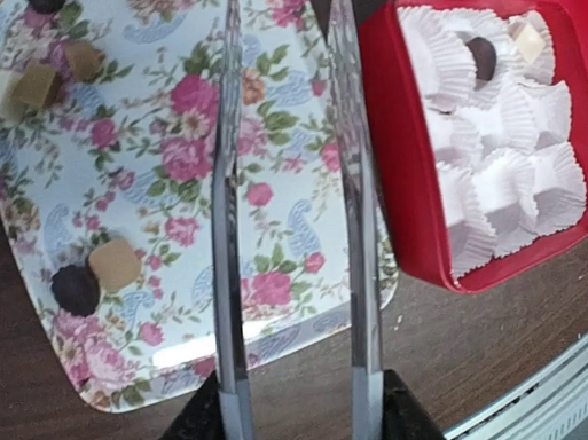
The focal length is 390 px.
Left or right: which direction should I push the tan chocolate located at <114, 262> to widen its gap from the photo's centre line? left
Does moving the tan chocolate located at <114, 262> to the image centre require decreasing its x-coordinate? no
Which way must the camera pan, left or right, for the dark round chocolate located at <76, 289> to arrive at the middle of the frame? left
Would moving the gripper left in the camera's view bring it closer to the dark round chocolate located at <76, 289>? yes
